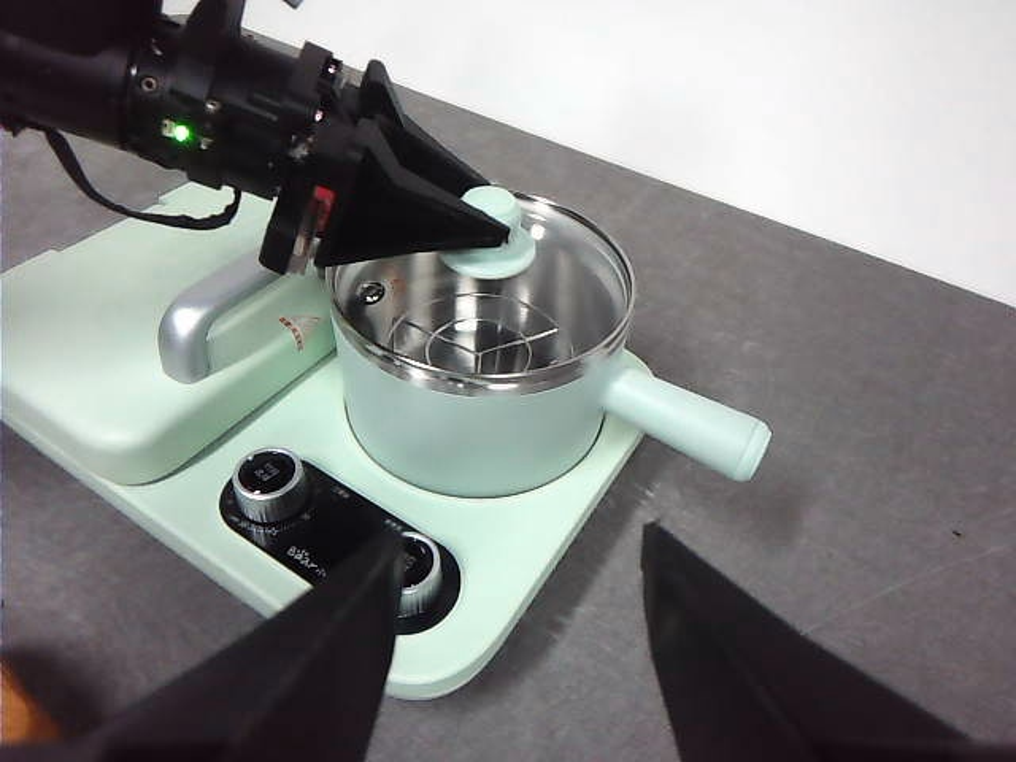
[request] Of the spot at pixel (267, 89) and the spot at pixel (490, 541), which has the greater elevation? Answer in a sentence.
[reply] It's the spot at pixel (267, 89).
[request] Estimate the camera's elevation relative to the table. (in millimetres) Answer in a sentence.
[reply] The camera is at 366 mm.
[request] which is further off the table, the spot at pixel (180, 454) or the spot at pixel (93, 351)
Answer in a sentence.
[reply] The spot at pixel (93, 351) is higher.
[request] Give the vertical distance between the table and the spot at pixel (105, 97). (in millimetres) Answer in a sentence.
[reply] It's 239 mm up.
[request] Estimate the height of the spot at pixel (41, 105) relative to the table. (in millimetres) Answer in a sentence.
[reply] Its height is 235 mm.
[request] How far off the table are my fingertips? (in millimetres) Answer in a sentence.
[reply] I'd estimate 258 mm.
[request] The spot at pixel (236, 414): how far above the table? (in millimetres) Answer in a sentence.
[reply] Its height is 65 mm.
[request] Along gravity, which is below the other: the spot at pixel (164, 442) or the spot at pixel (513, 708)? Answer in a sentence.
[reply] The spot at pixel (513, 708) is lower.
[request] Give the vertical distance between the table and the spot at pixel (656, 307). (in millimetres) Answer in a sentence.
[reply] It's 0 mm up.
